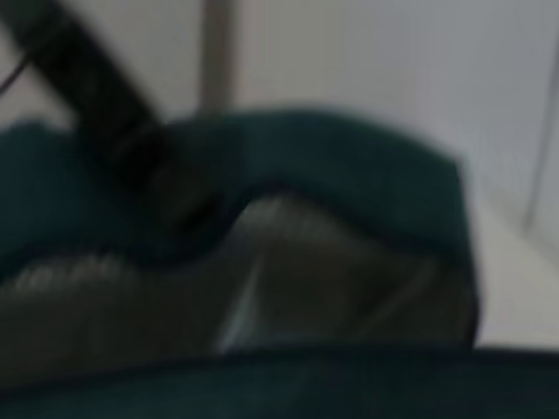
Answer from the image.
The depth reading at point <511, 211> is 84.0 centimeters.
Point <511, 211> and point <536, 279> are 8.8 centimeters apart.
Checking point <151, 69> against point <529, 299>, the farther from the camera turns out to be point <151, 69>.
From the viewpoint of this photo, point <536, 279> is 76.5 centimeters away.
